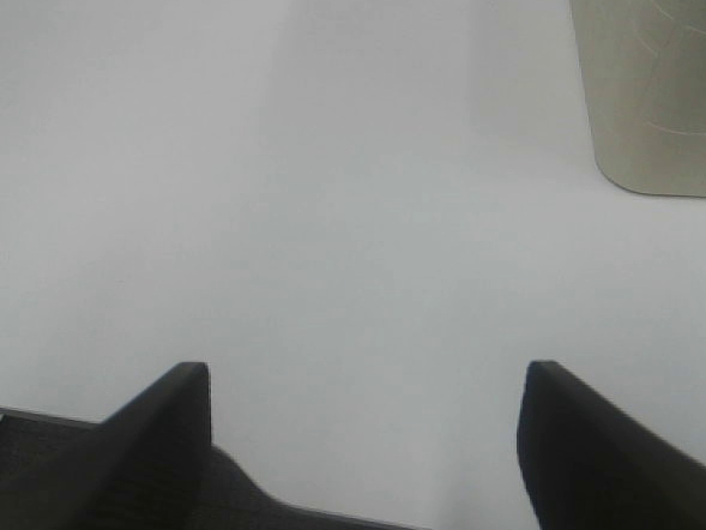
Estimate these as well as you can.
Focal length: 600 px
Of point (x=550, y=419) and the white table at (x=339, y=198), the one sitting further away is the white table at (x=339, y=198).
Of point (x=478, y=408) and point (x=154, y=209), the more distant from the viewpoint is point (x=154, y=209).
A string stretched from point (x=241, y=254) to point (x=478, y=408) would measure 175 millimetres.
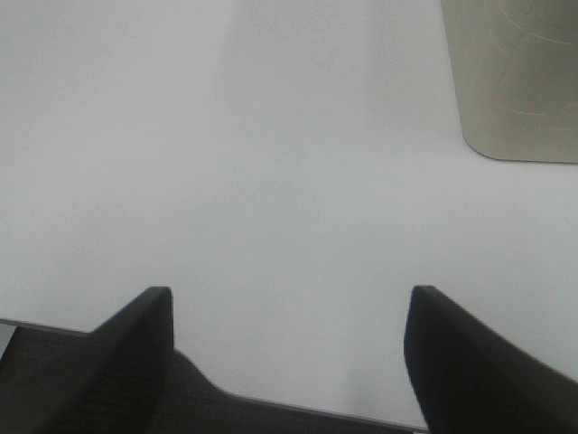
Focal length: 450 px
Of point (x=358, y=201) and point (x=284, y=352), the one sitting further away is point (x=358, y=201).
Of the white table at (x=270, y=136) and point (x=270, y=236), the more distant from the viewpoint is the white table at (x=270, y=136).
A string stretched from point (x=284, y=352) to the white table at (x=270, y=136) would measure 199 millimetres.
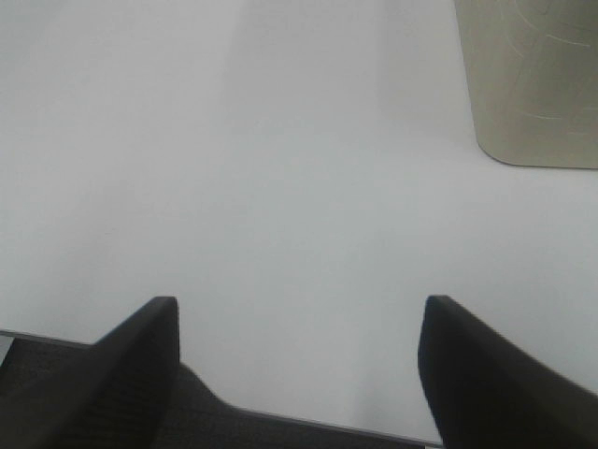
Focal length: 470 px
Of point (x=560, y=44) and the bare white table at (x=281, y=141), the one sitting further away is the bare white table at (x=281, y=141).
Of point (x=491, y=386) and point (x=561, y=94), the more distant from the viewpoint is point (x=561, y=94).
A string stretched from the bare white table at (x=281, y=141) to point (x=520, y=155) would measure 203 millimetres.
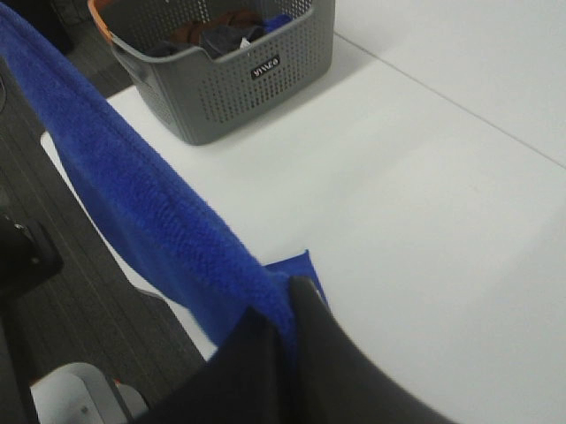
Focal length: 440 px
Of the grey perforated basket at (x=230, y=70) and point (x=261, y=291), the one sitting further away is the grey perforated basket at (x=230, y=70).
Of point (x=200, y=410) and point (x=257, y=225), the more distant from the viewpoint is point (x=257, y=225).
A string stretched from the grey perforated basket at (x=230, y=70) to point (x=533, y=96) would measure 499 millimetres.
